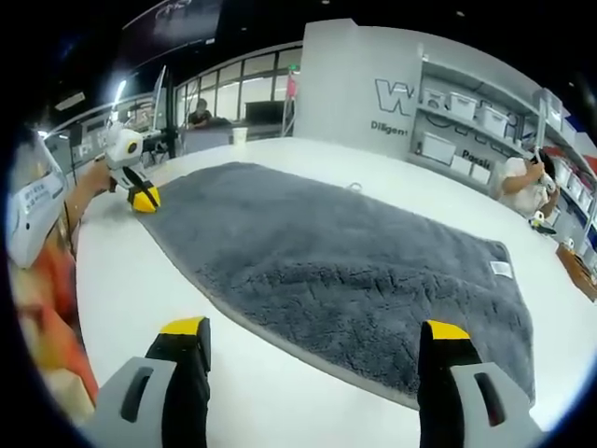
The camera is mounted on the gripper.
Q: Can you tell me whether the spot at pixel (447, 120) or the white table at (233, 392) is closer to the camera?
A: I'd say the white table at (233, 392).
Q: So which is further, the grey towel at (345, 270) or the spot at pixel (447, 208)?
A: The spot at pixel (447, 208) is further away.
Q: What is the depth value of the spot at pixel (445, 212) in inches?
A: It's 15.6 inches away.
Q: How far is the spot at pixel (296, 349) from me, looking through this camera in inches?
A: 4.9 inches, roughly.
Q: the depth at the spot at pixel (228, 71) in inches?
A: It's about 131.6 inches away.
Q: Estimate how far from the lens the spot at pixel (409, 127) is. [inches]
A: Roughly 81.6 inches.
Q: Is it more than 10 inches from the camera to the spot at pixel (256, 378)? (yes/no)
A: No
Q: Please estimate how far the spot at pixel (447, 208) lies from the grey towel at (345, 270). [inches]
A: ~16.2 inches
